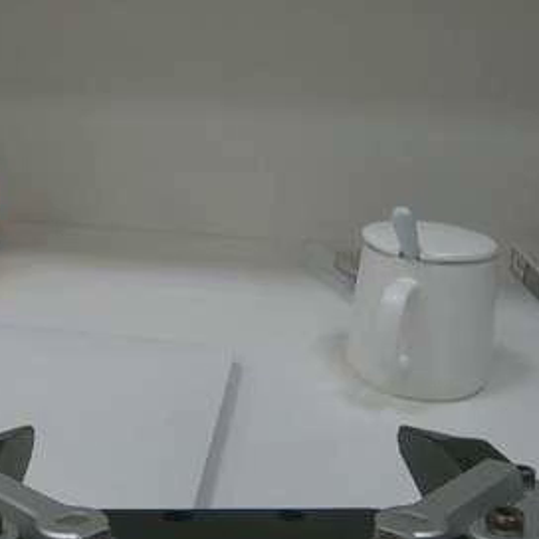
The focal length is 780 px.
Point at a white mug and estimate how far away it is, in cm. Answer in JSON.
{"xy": [423, 320], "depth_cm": 46.9}
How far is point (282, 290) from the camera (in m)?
0.674
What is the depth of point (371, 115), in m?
0.765
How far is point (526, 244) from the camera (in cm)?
77.2
